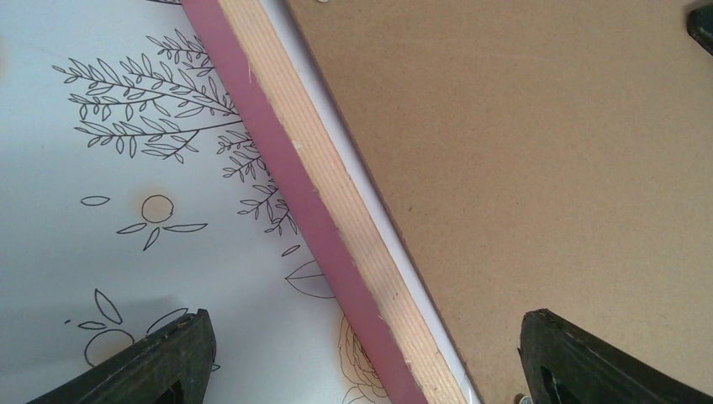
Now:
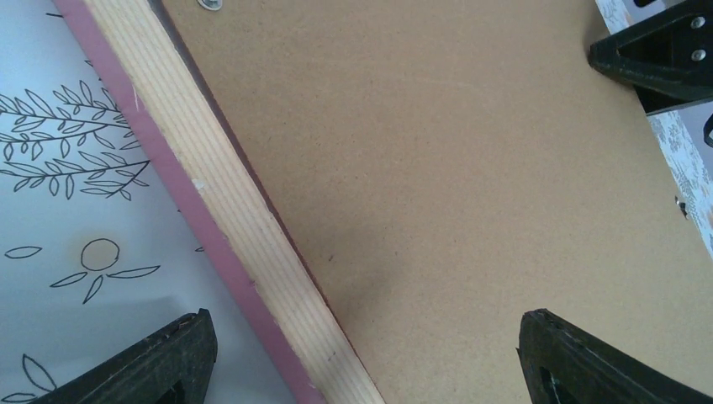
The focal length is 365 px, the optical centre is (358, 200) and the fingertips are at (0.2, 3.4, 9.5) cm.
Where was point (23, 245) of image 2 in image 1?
[95, 194]
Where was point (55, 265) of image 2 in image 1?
[121, 214]
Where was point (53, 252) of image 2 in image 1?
[119, 203]
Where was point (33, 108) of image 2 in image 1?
[103, 76]
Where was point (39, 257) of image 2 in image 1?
[108, 206]
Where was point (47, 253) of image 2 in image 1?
[114, 203]
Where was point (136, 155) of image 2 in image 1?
[188, 123]
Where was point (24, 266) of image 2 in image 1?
[96, 213]
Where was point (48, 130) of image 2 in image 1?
[115, 95]
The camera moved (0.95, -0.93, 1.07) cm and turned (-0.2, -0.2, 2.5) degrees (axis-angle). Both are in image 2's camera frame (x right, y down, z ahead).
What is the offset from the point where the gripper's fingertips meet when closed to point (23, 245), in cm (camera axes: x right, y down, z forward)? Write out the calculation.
Match in image 1: (95, 194)
Lens distortion: small
With the camera's turn undone = (95, 194) rotated by (0.2, 0.2, -2.5) degrees = (97, 204)
Disparity in x = 97 - 23 = 74 px
Pixels from centre = 97 - 358 = -261 px
Depth = (focal length * move right - pixels from centre * move ahead) / disparity = (365 * 0.95 - (-261) * 1.07) / 74 = (346.75 - (-279.27)) / 74 = 626.02 / 74 = 8.5 cm
Right of the camera = (x - centre x) * depth / focal length = (23 - 358) * 8.5 / 365 = -7.8 cm
Down from the camera = (y - centre y) * depth / focal length = (245 - 200) * 8.5 / 365 = 1.0 cm
From the fingertips = (right, down, depth) - fingertips = (-7.8, 1.0, 8.5) - (0.2, 3.4, 9.5) = (-8.0, -2.4, -1.0) cm
Between the fingers? no
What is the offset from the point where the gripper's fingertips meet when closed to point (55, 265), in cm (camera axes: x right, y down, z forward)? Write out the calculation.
Match in image 1: (121, 214)
Lens distortion: small
With the camera's turn undone = (121, 214) rotated by (0.2, 0.2, -2.5) degrees = (124, 223)
Disparity in x = 124 - 55 = 69 px
Pixels from centre = 124 - 358 = -234 px
Depth = (focal length * move right - pixels from centre * move ahead) / disparity = (365 * 0.95 - (-234) * 1.07) / 69 = (346.75 - (-250.38)) / 69 = 597.13 / 69 = 8.7 cm
Right of the camera = (x - centre x) * depth / focal length = (55 - 358) * 8.7 / 365 = -7.2 cm
Down from the camera = (y - centre y) * depth / focal length = (265 - 200) * 8.7 / 365 = 1.5 cm
From the fingertips = (right, down, depth) - fingertips = (-7.2, 1.5, 8.7) - (0.2, 3.4, 9.5) = (-7.4, -1.9, -0.8) cm
Between the fingers? no
